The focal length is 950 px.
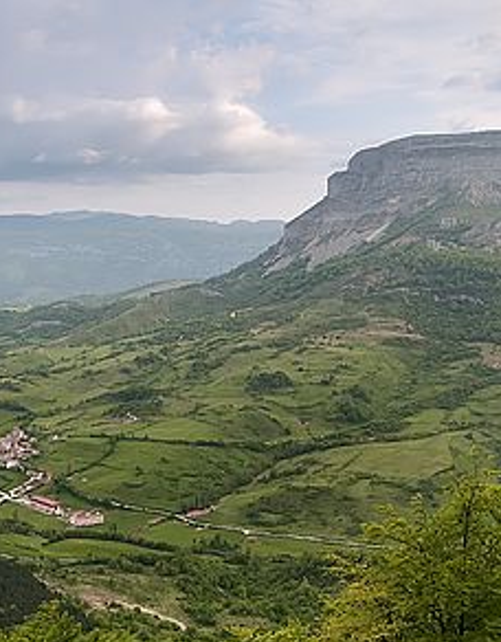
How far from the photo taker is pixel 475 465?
89.8 feet

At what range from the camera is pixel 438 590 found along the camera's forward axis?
23.9 metres

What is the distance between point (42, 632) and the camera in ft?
85.0

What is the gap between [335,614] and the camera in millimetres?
27049

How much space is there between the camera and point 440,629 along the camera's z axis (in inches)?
940

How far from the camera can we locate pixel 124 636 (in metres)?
28.5

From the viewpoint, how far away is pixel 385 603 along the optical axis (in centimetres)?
2469
